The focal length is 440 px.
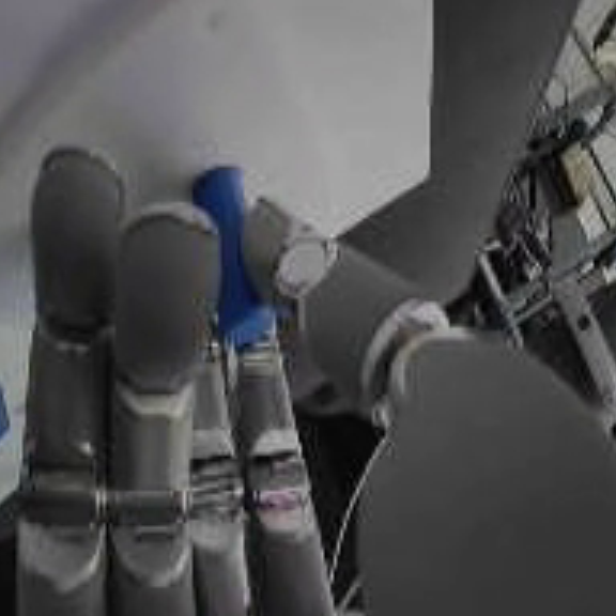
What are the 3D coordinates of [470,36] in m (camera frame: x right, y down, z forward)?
(0.063, -0.089, 0.157)

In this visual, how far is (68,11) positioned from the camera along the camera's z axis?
7.7 centimetres

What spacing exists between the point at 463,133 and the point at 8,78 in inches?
8.21

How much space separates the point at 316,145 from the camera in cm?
16.4

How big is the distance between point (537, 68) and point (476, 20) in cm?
7.1

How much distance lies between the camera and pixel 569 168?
4.028 ft

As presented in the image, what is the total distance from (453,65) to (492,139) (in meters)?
0.09

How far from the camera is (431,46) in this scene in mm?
147

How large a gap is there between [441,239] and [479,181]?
7.3cm

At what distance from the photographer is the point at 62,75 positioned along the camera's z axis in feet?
0.29

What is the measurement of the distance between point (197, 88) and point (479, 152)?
0.20 metres

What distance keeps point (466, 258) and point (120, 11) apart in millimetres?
428

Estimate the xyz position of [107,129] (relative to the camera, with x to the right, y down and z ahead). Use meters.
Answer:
(-0.053, -0.039, 0.106)

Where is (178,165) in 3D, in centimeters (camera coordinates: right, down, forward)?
(-4.1, -3.7, 13.3)

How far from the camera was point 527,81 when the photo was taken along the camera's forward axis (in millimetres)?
202

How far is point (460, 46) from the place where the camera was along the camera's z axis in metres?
0.16

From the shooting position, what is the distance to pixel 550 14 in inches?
6.28

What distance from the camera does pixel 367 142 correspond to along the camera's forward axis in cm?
17.9
